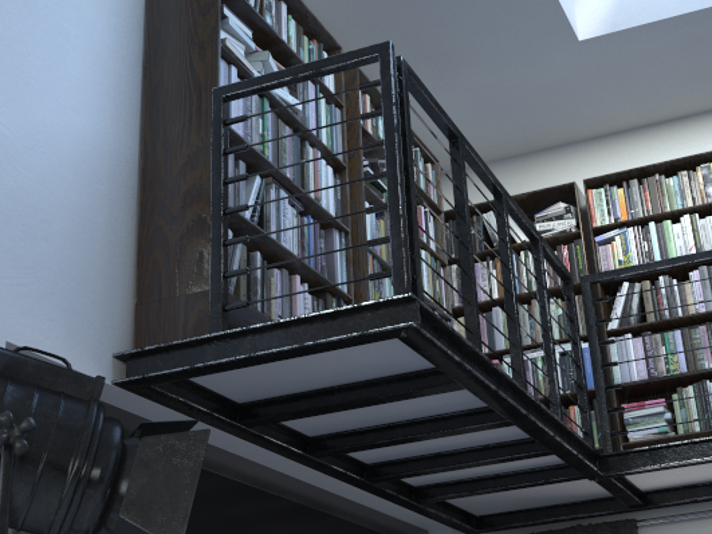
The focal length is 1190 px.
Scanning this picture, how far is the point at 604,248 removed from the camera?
619 centimetres

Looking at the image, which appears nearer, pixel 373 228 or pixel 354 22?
pixel 373 228

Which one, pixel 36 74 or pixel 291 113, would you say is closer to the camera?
pixel 36 74

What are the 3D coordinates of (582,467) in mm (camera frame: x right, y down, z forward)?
(940, 829, 4929)

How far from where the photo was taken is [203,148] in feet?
12.5

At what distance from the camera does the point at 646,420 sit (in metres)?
5.79

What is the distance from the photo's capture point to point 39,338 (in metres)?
3.28

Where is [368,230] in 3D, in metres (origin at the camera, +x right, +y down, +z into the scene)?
(0.05, -0.16, 4.97)

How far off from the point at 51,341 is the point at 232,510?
1.23 m

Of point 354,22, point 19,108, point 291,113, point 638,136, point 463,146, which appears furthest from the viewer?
point 638,136

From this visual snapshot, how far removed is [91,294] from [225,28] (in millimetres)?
1075

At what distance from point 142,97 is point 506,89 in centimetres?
263

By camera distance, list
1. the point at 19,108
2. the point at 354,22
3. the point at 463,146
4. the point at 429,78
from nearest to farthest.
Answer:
the point at 19,108, the point at 463,146, the point at 354,22, the point at 429,78

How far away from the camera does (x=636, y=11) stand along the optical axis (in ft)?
18.6

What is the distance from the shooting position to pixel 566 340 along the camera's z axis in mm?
6084

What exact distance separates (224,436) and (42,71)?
1.39m

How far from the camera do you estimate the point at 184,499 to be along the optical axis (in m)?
2.08

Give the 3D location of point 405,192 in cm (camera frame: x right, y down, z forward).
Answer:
(15, -22, 348)

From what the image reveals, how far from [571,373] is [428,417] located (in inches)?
73.1

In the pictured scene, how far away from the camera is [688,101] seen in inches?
250

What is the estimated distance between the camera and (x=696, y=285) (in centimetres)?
591

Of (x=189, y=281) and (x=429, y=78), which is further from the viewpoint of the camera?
(x=429, y=78)

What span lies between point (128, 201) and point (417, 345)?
1089 millimetres
